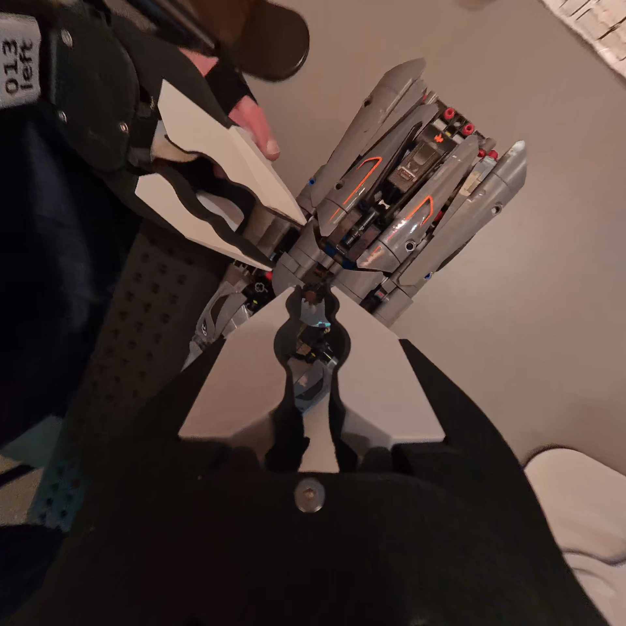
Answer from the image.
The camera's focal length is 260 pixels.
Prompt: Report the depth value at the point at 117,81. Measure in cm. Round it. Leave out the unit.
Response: 14

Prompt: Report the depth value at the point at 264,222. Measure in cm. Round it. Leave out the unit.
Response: 25

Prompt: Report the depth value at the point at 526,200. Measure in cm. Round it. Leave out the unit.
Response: 22

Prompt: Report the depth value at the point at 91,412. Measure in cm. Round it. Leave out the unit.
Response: 28

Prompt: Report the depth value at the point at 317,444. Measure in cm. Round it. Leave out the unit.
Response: 26

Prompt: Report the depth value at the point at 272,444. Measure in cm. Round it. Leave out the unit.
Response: 7

